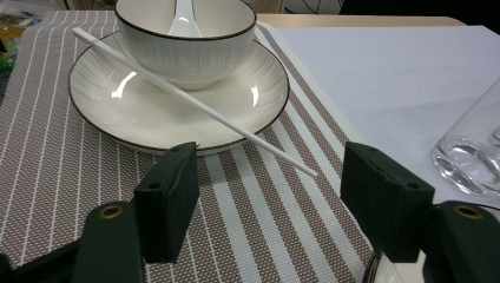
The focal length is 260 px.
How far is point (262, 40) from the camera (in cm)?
34.0
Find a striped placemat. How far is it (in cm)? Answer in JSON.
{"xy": [272, 232], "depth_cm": 17.2}
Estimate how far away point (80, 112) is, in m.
0.174
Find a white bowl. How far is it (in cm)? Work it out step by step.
Location: (195, 61)
Endpoints: (127, 44), (249, 44)
Apparent size = 249 - 127 = 122 px
Actual size ≈ 9.3 cm
Distance = focal length * actual size / apparent size = 260 * 9.3 / 122 = 19.8 cm
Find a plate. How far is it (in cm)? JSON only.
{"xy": [135, 111], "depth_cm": 22.0}
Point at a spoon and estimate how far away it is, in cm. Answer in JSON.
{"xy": [184, 28], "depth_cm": 24.0}
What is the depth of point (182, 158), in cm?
8.4
